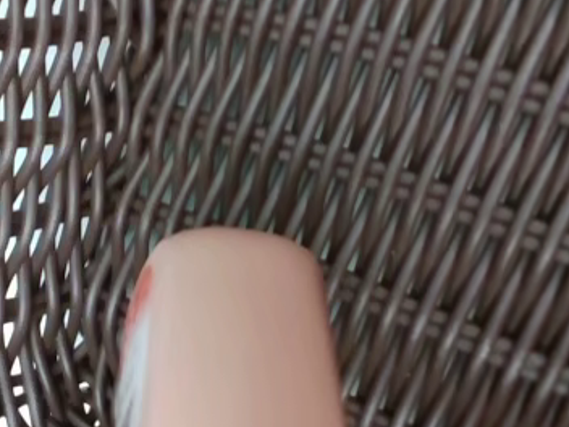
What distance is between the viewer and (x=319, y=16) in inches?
6.88

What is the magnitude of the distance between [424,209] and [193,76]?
5.0 cm

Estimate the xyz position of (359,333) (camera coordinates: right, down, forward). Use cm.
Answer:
(1.4, 2.3, 18.7)

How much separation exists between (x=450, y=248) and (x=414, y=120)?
23 mm

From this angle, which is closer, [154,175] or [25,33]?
[25,33]

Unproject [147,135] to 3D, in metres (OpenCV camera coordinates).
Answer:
(-0.027, -0.016, 0.196)

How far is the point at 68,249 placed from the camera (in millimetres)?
202

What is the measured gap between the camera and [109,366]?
8.41 inches

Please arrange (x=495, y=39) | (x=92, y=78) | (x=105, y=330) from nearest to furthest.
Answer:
(x=495, y=39), (x=92, y=78), (x=105, y=330)

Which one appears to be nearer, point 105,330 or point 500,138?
point 500,138

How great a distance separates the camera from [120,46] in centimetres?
18.5

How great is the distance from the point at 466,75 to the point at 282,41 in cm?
3.3

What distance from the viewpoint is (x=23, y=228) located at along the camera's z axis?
193mm

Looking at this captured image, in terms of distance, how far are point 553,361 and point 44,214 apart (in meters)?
0.10

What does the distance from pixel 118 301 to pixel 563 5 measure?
0.343 feet

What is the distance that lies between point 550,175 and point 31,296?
0.346ft

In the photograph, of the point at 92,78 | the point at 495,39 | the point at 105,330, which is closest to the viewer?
the point at 495,39

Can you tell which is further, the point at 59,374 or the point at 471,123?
the point at 59,374

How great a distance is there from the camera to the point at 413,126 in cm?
17.4

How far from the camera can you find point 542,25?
16.2cm

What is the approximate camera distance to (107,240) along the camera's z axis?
20.4cm

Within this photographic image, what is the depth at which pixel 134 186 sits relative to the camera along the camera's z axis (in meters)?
0.20

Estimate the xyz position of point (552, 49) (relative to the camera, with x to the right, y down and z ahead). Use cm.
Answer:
(4.2, -2.6, 16.2)
